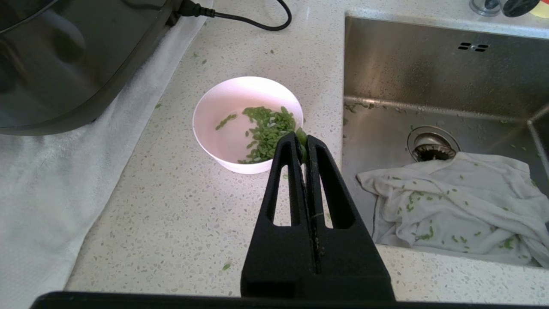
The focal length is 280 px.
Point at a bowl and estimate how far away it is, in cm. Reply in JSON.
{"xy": [248, 91], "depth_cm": 33.3}
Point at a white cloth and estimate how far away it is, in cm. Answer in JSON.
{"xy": [462, 206], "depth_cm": 47.4}
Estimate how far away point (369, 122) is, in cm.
60.0
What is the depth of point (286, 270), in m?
0.068
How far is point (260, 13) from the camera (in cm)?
46.4
